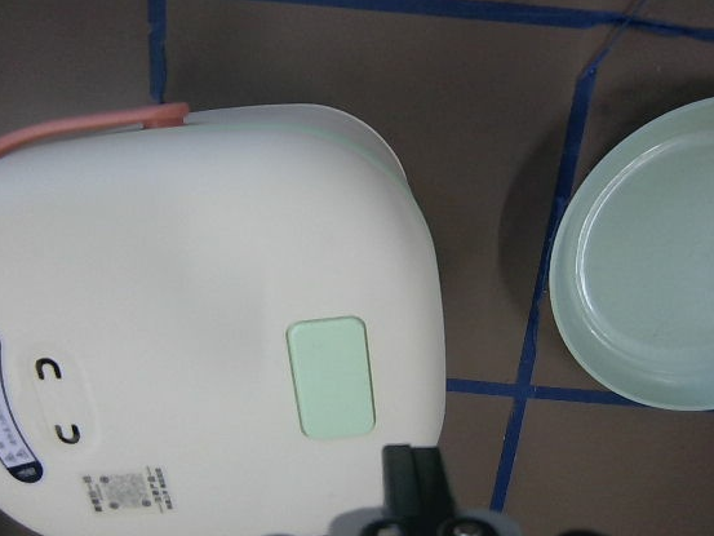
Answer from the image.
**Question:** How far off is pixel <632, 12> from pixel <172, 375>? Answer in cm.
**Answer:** 30.5 cm

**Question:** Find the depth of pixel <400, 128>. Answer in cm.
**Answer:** 35.1 cm

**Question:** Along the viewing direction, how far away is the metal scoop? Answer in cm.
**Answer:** I can't spot any metal scoop.

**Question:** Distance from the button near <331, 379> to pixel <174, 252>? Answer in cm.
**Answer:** 6.4 cm

